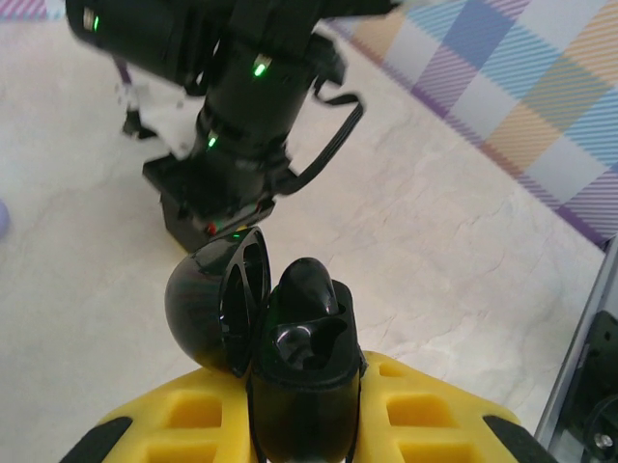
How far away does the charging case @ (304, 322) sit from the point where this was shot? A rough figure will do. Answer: 8 centimetres
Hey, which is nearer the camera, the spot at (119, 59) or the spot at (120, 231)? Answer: the spot at (119, 59)
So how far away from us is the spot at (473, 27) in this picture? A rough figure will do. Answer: 65 centimetres
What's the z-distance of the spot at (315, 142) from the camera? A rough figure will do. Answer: 50 centimetres
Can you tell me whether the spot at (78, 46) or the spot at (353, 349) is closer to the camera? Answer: the spot at (353, 349)
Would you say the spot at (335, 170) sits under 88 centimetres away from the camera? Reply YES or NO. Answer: YES
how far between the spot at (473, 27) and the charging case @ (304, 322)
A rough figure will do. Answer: 74 centimetres
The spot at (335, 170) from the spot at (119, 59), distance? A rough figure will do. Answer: 31 centimetres
